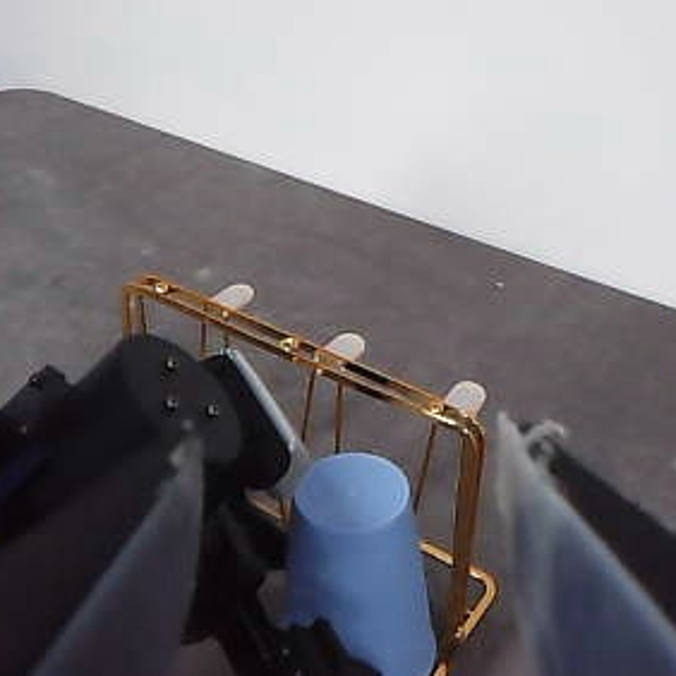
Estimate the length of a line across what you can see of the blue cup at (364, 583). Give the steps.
True size: about 6.3 cm
Edges: (287, 596), (422, 574)
Size in the image = sqrt((422 - 287)^2 + (596 - 574)^2) = 137 px
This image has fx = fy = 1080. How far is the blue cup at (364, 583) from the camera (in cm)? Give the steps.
Distance from the camera = focal length * true size / size in the image = 1080 * 6.3 / 137 = 49.7 cm
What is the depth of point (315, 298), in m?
0.901
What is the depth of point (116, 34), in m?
1.111
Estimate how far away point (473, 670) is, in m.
0.605
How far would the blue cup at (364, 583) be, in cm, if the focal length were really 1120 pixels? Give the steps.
Distance from the camera = focal length * true size / size in the image = 1120 * 6.3 / 137 = 51.5 cm
